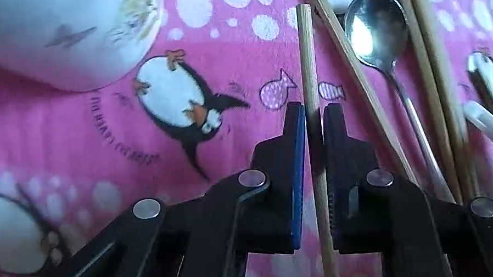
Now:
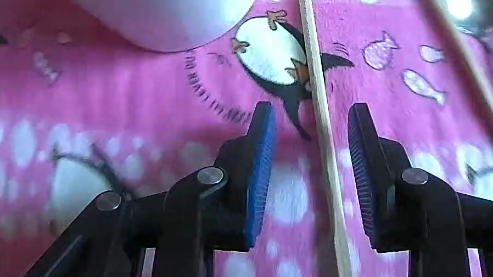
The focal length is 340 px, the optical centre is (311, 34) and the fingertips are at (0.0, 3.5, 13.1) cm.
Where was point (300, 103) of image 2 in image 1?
[197, 146]
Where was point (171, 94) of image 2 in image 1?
[80, 136]
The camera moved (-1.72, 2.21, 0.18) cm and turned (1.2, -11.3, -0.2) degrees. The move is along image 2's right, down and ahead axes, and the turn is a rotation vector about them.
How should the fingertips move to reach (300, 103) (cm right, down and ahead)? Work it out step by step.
Match in image 1: (197, 146)
Lens distortion: too large to triangulate
Estimated depth ≈ 14.1 cm
Right of the camera = (x − centre x) × depth ÷ focal length = (300 − 311) × 14.1 ÷ 340 = -0.5 cm
Down from the camera = (y − centre y) × depth ÷ focal length = (103 − 34) × 14.1 ÷ 340 = 2.9 cm
Offset = (right, down, depth) − fingertips = (-0.5, 2.9, 14.1) − (0.0, 3.5, 13.1) = (-0.5, -0.6, 1.0) cm
Between the fingers? maybe
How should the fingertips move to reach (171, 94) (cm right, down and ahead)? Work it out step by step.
Match in image 1: (80, 136)
Lens distortion: too large to triangulate
Estimated depth ≈ 13.7 cm
Right of the camera ≈ -6.1 cm
Down from the camera ≈ 2.6 cm
Offset = (right, down, depth) − fingertips = (-6.1, 2.6, 13.7) − (0.0, 3.5, 13.1) = (-6.1, -0.9, 0.6) cm
Between the fingers? no
